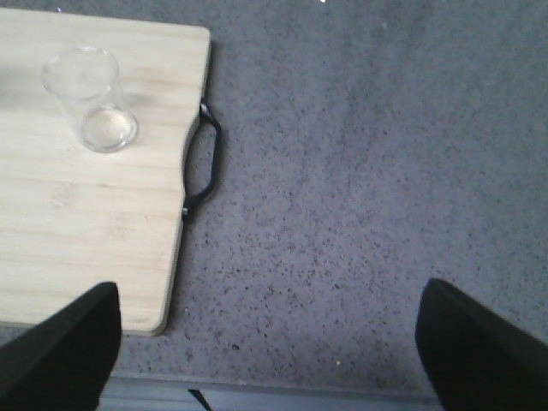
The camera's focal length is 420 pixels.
(1) At what distance from the camera does the surface at (338, 215) appear? Measure in cm.
Solution: 33.5 cm.
(2) What's the camera's distance to the surface at (65, 168)? Measure in cm.
Solution: 31.9 cm.
(3) Less than 58 cm between the lens and the surface at (229, 145)?
Solution: Yep.
(4) which is nearer, the surface at (13, 152) or the surface at (295, 101)
Solution: The surface at (13, 152).
(5) Estimate the distance from the camera to the surface at (110, 46). Measure in cm.
Solution: 38.6 cm.
(6) the depth at the surface at (443, 344)? Measure in cm.
Solution: 9.3 cm.
(7) Taking depth into account, what's the distance between the surface at (13, 152) and the surface at (110, 46)? Measure in cm.
Solution: 13.1 cm.
